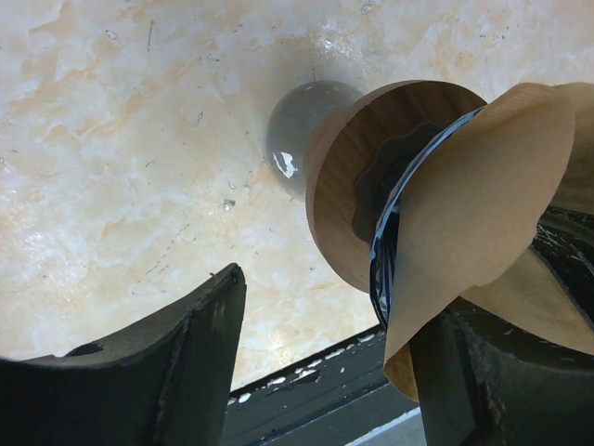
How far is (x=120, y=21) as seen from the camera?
247 millimetres

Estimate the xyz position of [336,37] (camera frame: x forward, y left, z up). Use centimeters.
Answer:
(28.1, -2.8, 13.1)

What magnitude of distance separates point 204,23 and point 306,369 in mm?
297

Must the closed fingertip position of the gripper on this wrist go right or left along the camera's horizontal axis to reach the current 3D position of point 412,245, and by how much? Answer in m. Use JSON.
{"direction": "right", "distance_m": 0.025}

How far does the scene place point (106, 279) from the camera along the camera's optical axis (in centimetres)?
30.0

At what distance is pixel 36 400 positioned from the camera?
1.88 inches

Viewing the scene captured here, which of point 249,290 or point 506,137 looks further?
point 249,290

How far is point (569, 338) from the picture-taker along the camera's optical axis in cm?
12.7

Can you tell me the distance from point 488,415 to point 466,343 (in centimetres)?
1.5

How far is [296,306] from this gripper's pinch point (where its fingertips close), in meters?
0.208

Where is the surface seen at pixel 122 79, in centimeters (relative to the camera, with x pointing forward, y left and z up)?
(25.8, 11.0, 9.0)

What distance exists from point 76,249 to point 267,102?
0.551 ft

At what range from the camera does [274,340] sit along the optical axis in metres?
0.357

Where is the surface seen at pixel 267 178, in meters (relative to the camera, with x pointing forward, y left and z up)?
(0.304, 0.021, 0.033)

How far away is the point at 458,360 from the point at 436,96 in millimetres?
112

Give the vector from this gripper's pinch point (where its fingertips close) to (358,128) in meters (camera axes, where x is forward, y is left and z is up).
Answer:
(0.008, -0.015, 0.057)

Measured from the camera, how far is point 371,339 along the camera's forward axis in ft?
1.263

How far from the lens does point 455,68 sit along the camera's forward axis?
0.310m

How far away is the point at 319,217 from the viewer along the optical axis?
171 mm

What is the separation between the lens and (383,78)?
299 mm

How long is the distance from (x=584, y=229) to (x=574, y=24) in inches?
11.99

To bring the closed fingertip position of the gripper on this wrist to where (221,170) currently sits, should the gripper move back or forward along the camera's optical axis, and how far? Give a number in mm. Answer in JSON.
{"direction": "forward", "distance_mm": 144}

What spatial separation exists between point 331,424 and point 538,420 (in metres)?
0.389

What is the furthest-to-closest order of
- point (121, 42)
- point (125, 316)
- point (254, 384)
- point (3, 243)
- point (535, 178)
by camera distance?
point (254, 384), point (125, 316), point (3, 243), point (121, 42), point (535, 178)

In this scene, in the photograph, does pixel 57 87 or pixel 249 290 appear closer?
pixel 57 87

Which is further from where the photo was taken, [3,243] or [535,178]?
[3,243]

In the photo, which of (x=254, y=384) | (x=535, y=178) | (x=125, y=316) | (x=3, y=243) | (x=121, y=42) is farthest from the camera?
(x=254, y=384)
